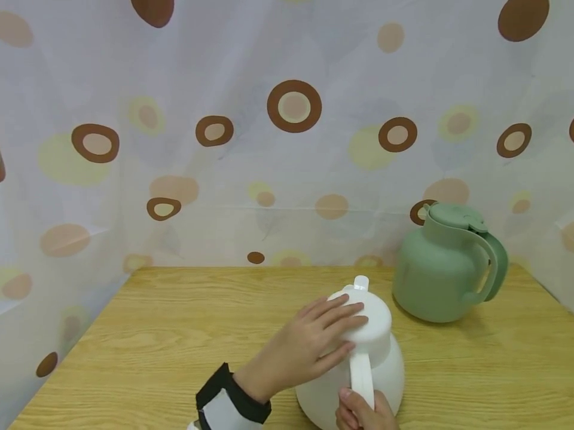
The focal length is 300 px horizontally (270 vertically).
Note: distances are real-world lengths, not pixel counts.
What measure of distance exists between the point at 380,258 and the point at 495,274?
305 millimetres

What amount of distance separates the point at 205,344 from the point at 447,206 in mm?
532

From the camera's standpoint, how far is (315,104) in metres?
0.545

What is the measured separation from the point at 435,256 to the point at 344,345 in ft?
0.936

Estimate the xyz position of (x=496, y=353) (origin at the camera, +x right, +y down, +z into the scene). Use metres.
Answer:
(0.382, 0.280, 0.507)

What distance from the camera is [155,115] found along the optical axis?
0.546m

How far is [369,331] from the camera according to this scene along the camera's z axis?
35.4 cm

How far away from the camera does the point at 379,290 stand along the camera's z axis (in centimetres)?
67.4

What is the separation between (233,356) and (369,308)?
31.1 cm

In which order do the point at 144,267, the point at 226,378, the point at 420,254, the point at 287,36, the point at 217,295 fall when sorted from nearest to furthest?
the point at 226,378
the point at 287,36
the point at 420,254
the point at 217,295
the point at 144,267

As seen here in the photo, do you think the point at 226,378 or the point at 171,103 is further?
the point at 171,103

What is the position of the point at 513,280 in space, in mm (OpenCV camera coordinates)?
(540, 175, 661)

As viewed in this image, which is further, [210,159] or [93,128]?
[210,159]

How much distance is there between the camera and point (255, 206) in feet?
2.219

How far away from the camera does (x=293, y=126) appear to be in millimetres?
572

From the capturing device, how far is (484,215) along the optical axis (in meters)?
0.655

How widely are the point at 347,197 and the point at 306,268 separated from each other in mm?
239

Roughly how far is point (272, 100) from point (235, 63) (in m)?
0.087

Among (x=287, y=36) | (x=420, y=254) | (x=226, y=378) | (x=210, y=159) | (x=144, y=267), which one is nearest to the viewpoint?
(x=226, y=378)

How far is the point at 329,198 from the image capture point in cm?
65.3

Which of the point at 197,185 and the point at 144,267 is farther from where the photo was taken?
the point at 144,267

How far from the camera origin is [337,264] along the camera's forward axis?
0.756 metres

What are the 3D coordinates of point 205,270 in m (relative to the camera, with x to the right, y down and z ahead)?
(-0.203, 0.154, 0.767)
